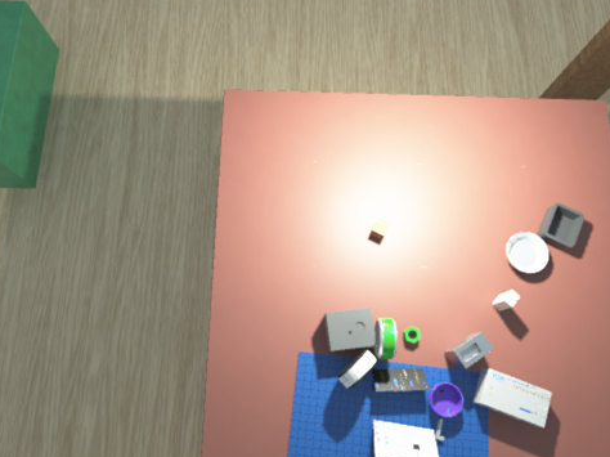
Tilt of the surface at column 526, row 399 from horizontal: 0°
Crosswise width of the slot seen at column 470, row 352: 2 centimetres
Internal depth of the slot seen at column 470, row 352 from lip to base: 1 centimetre
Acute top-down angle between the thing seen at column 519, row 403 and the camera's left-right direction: 21°
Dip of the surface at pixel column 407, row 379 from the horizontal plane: 38°
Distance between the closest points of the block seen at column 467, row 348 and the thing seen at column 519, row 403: 3 centimetres
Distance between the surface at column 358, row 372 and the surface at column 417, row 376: 15 centimetres
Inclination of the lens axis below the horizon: 73°
